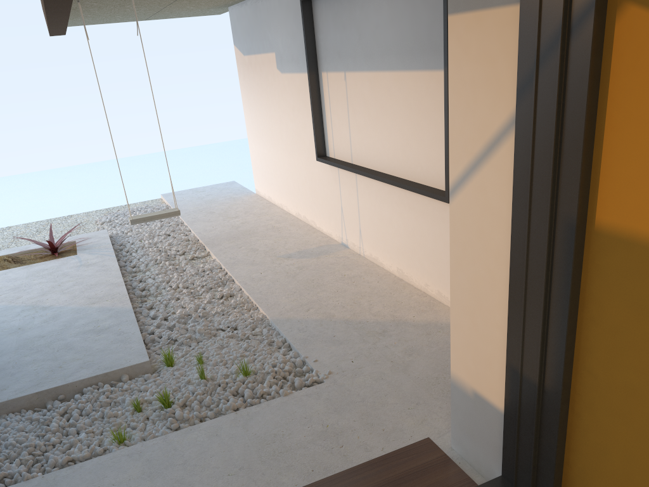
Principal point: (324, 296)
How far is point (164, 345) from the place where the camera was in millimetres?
3668

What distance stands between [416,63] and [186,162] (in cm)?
1201

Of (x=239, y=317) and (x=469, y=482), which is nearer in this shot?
(x=469, y=482)

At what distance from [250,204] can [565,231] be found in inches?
221

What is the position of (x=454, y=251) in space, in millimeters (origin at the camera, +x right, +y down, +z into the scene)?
(480, -166, 2063)

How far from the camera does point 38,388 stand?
316cm

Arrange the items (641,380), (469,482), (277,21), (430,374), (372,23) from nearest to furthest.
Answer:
1. (641,380)
2. (469,482)
3. (430,374)
4. (372,23)
5. (277,21)

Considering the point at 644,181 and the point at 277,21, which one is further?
the point at 277,21

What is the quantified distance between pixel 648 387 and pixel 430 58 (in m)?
2.41

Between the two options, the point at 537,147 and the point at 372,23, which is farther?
the point at 372,23

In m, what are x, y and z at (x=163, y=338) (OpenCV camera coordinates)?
(-1.06, 0.28, 3.68)

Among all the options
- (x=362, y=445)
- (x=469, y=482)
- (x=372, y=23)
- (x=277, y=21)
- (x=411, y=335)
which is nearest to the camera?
(x=469, y=482)

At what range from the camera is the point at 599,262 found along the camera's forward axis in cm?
147

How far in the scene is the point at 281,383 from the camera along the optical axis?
304cm

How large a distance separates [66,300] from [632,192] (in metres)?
4.08

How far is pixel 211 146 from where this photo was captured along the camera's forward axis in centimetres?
1662

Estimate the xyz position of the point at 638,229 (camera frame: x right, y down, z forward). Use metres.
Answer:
(0.75, -0.16, 1.34)

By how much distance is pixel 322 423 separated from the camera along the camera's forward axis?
8.86 feet

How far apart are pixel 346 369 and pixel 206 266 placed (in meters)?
2.33

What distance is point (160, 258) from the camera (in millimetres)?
5334

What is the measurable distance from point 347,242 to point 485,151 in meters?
3.24

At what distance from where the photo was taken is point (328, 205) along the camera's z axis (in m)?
5.19

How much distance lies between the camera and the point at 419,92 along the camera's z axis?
3.39 metres
